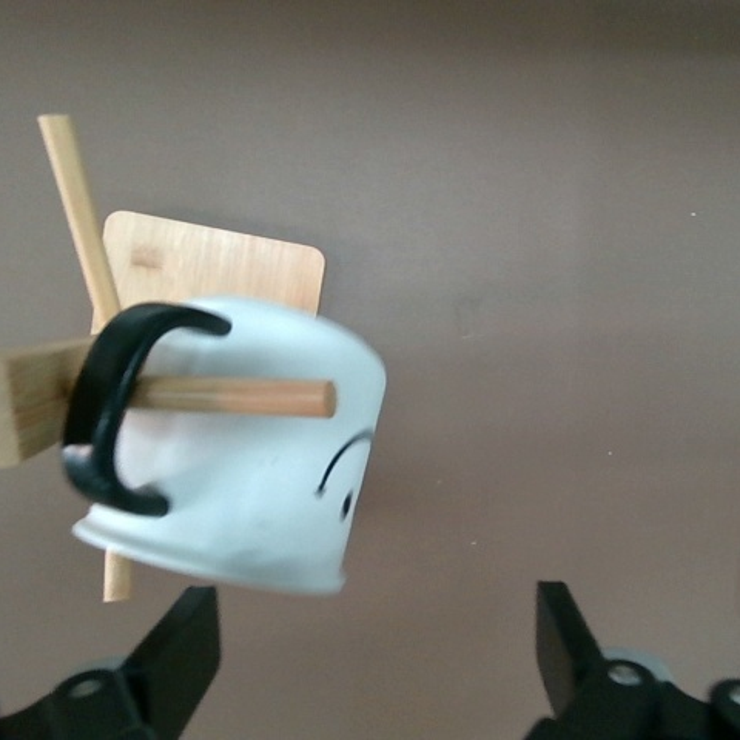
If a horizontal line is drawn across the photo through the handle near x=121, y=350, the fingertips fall below it.
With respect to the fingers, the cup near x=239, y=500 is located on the left.
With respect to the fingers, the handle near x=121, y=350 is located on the left.
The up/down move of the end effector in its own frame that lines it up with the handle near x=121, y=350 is 7.0 cm up.
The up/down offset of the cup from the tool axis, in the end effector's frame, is 2.3 cm up.
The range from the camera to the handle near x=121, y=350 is 14.8 cm.
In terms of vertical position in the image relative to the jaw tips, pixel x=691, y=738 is further down.
